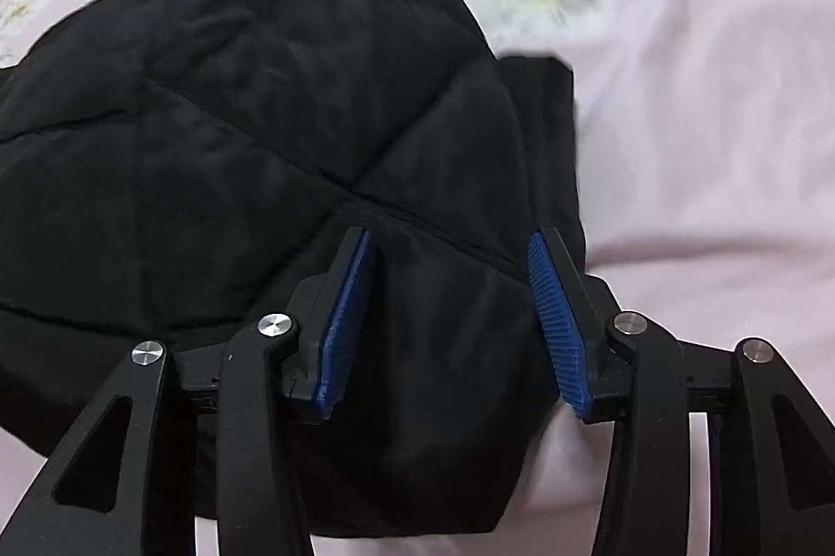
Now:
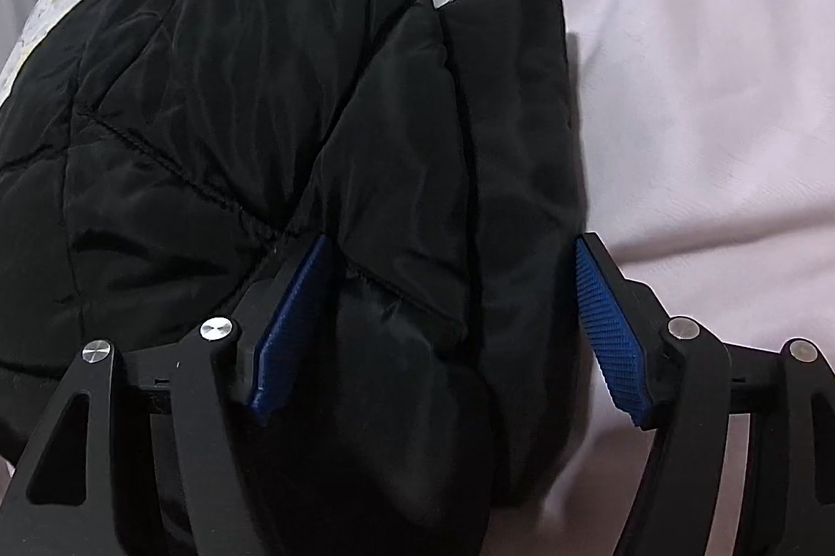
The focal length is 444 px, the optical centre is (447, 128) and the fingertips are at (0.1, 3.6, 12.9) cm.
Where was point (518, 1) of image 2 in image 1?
[551, 71]
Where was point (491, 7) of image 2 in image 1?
[533, 72]
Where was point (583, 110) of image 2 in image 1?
[580, 155]
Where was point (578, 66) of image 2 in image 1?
[578, 124]
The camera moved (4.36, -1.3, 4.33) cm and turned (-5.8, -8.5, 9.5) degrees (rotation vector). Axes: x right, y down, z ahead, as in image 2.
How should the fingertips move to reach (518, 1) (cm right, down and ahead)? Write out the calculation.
In image 1: (551, 71)
Lens distortion: small
With the camera's turn undone = (551, 71) rotated by (5.8, 8.5, -9.5) degrees = (611, -2)
Parallax in x = 611 − 518 = 93 px
Pixels from centre = 611 − 447 = 164 px
Depth = (focal length × move right − pixels from centre × move ahead) ÷ parallax = (444 × 4.36 − 164 × 4.33) ÷ 93 = (1935.84 − 710.12) ÷ 93 = 1225.72 ÷ 93 = 13.2 cm
Right of the camera ≈ 2.2 cm
Down from the camera ≈ -3.9 cm
Offset = (right, down, depth) − fingertips = (2.2, -3.9, 13.2) − (0.1, 3.6, 12.9) = (2.1, -7.5, 0.3) cm
Between the fingers? no
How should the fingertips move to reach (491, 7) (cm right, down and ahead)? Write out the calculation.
In image 1: (533, 72)
Lens distortion: small
With the camera's turn undone = (533, 72) rotated by (5.8, 8.5, -9.5) degrees = (591, 2)
Parallax in x = 591 − 491 = 100 px
Pixels from centre = 591 − 447 = 144 px
Depth = (focal length × move right − pixels from centre × move ahead) ÷ parallax = (444 × 4.36 − 144 × 4.33) ÷ 100 = (1935.84 − 623.52) ÷ 100 = 1312.32 ÷ 100 = 13.1 cm
Right of the camera = (x − centre x) × depth ÷ focal length = (491 − 447) × 13.1 ÷ 444 = 1.3 cm
Down from the camera = (y − centre y) × depth ÷ focal length = (7 − 128) × 13.1 ÷ 444 = -3.6 cm
Offset = (right, down, depth) − fingertips = (1.3, -3.6, 13.1) − (0.1, 3.6, 12.9) = (1.2, -7.2, 0.2) cm
Between the fingers? no
